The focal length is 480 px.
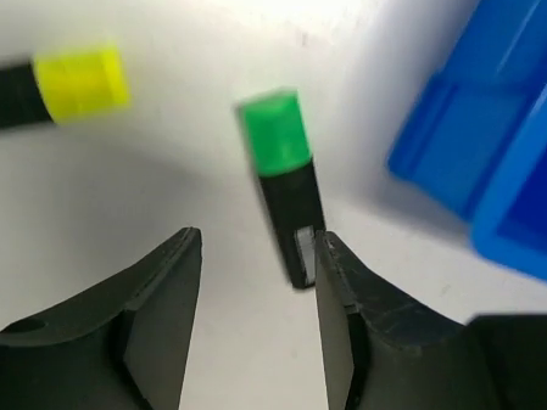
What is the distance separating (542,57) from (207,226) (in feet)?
0.53

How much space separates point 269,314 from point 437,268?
0.10m

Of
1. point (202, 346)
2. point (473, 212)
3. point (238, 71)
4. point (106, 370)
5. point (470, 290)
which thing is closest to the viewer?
point (106, 370)

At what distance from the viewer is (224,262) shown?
0.25m

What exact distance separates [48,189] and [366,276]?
0.17m

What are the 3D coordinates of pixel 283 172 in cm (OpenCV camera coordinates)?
(0.5, -1.5, 22.1)

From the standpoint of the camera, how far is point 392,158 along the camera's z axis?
0.24 meters

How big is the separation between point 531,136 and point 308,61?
10.2 cm

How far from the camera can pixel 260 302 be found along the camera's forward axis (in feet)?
0.87

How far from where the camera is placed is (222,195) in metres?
0.24

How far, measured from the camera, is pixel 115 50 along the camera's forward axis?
0.19 metres

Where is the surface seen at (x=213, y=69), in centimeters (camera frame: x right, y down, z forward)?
(-2.7, -6.1, 21.2)

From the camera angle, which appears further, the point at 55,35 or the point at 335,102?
the point at 335,102

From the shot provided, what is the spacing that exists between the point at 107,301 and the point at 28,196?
15.3 centimetres

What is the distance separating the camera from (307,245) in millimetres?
243

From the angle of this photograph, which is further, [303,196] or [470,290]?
[470,290]

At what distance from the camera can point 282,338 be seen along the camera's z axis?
0.28m

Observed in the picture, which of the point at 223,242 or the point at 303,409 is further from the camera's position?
the point at 303,409

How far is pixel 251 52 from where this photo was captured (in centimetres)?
21.2

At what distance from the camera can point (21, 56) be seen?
0.633 feet

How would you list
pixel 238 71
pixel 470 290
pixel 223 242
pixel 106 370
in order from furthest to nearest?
pixel 470 290 > pixel 223 242 > pixel 238 71 > pixel 106 370

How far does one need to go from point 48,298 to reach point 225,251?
91mm

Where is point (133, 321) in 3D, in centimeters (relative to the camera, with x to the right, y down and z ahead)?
(-2.5, 2.1, 8.8)
